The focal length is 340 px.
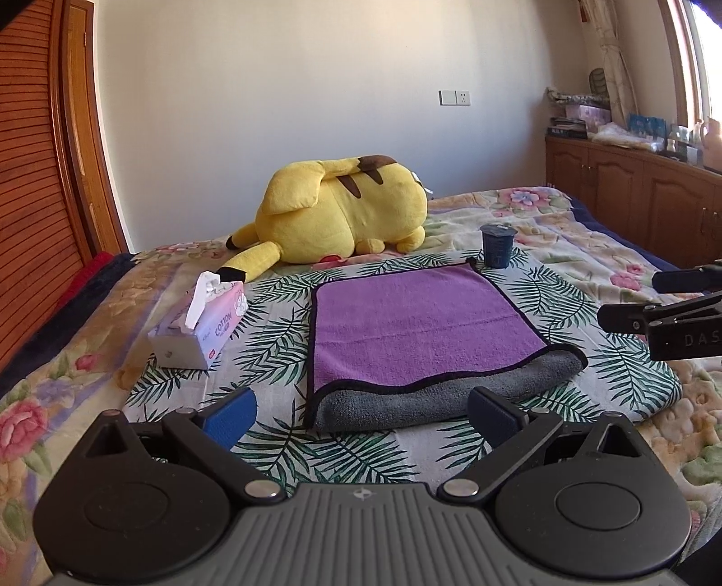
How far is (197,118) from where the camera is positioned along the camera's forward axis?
134.4 centimetres

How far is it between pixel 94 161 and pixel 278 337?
5.629 feet

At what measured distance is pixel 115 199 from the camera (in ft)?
4.616

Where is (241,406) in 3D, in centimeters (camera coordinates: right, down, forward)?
(-4.9, 3.7, 12.3)

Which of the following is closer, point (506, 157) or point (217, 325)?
point (217, 325)

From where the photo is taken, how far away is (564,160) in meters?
1.481

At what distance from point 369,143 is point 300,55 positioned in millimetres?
596

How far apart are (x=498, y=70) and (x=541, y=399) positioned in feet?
6.129

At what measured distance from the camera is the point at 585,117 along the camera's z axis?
1.251m

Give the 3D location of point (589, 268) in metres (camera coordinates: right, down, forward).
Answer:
(0.465, -0.090, 0.579)

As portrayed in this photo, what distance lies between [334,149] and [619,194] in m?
1.411

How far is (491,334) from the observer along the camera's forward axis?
39.5cm

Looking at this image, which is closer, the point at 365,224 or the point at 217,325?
the point at 217,325

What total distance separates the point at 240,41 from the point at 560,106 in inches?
69.47

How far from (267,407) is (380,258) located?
0.453 meters

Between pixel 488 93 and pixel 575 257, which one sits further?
pixel 488 93

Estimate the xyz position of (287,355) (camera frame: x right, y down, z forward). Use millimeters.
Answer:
(-93, 52, 396)

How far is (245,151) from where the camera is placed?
4.859ft

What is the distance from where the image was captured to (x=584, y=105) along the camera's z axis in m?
1.249

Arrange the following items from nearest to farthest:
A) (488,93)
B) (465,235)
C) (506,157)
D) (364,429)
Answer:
(364,429) < (465,235) < (488,93) < (506,157)

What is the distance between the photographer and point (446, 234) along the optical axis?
2.575 feet

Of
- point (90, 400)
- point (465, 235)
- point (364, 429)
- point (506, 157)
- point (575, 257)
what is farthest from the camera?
point (506, 157)

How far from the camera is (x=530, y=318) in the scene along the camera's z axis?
1.388ft
